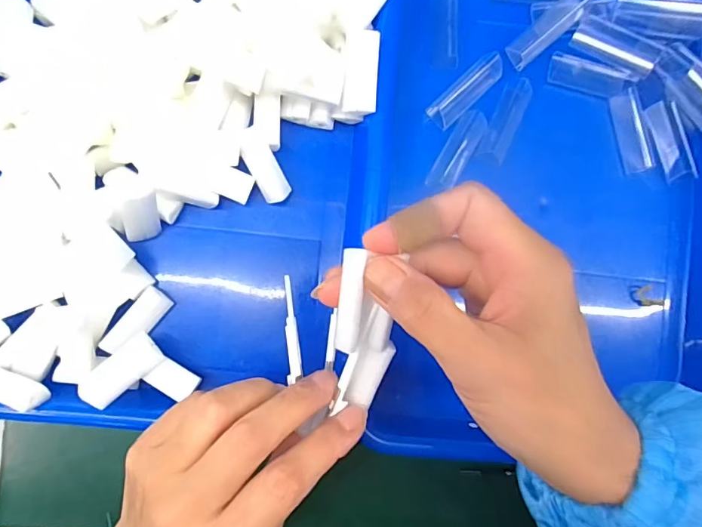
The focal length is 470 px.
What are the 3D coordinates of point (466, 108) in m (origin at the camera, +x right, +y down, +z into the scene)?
(0.076, -0.102, 0.318)

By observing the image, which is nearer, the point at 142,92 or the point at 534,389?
the point at 534,389

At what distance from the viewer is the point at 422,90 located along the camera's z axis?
12.60 inches

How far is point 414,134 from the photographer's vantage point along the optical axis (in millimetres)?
319

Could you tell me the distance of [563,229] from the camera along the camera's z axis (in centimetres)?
32.6

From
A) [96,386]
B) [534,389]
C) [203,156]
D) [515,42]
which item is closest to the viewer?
[534,389]

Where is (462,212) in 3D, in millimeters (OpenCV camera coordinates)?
(44, -20, 191)

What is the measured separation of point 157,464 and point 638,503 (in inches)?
7.63

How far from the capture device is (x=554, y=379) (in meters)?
0.174

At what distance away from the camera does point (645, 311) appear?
1.068 feet

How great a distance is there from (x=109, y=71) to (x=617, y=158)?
0.331 metres

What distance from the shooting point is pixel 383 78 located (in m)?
0.284

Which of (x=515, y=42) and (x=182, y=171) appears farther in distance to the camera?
(x=515, y=42)

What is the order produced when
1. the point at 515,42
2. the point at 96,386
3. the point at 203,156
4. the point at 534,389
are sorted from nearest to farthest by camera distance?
1. the point at 534,389
2. the point at 96,386
3. the point at 203,156
4. the point at 515,42

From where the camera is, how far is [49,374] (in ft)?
0.863

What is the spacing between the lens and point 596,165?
0.333 m

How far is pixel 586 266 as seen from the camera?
32.7 centimetres

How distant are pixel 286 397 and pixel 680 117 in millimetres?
314

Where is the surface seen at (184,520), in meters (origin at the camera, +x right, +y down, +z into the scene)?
(-0.068, 0.105, 0.184)

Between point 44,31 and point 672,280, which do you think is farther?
point 672,280

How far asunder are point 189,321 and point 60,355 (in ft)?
0.246

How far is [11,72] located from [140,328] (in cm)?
16.5

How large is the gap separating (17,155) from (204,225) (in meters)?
0.109
